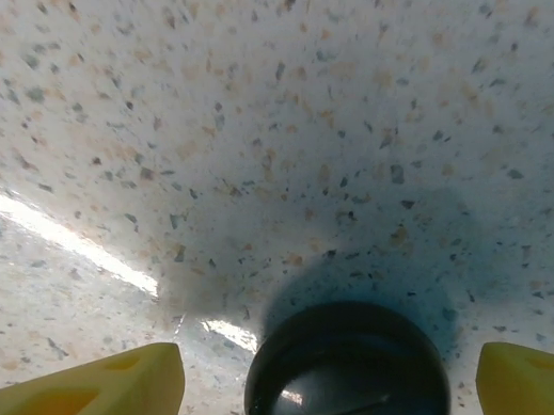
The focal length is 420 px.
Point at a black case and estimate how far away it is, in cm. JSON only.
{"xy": [348, 384], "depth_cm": 9.2}
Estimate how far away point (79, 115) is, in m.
0.094
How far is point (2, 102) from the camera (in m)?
0.092
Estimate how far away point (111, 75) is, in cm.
9.2
